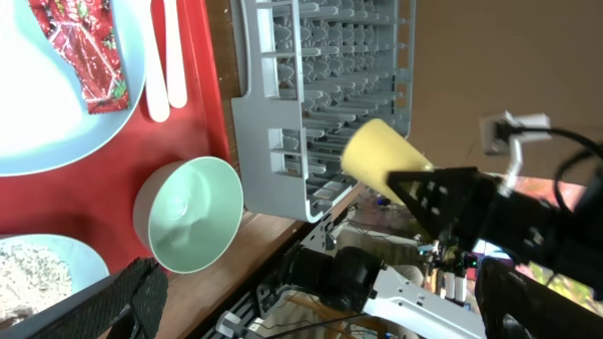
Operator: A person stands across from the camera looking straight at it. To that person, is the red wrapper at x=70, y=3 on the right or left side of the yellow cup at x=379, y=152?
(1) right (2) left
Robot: 1
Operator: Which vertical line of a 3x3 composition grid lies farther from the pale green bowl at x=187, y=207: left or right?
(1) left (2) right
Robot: 2
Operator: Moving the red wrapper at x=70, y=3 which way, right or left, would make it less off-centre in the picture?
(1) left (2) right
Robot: 2
